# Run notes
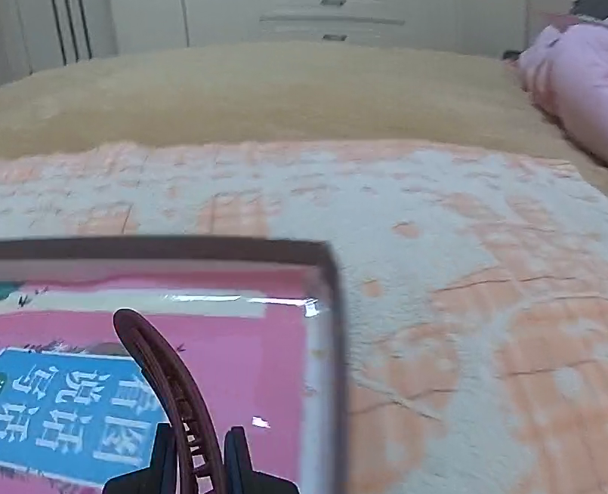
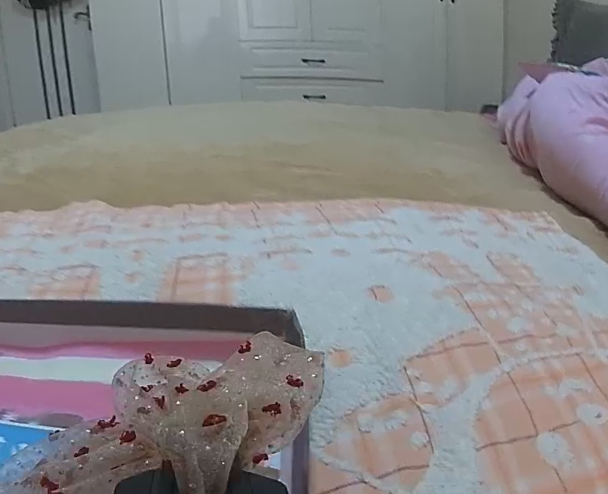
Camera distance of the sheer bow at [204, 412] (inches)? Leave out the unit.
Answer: 4.8
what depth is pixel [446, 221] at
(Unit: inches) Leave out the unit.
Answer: 20.8
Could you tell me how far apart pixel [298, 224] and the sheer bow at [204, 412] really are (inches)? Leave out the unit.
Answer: 14.4
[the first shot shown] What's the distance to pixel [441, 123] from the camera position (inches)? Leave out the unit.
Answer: 27.3
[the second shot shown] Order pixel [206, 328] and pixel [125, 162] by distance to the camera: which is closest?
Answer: pixel [206, 328]
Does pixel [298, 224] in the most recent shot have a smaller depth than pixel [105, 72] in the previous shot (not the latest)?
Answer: Yes.
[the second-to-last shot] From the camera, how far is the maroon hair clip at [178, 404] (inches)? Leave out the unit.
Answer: 4.1
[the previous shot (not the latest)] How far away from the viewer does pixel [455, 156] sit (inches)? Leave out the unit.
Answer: 21.5
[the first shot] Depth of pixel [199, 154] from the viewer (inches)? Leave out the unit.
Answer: 19.6
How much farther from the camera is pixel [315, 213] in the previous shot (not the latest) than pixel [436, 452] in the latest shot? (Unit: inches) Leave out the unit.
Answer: 6.6
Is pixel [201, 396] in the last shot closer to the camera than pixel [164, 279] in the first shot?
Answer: Yes.
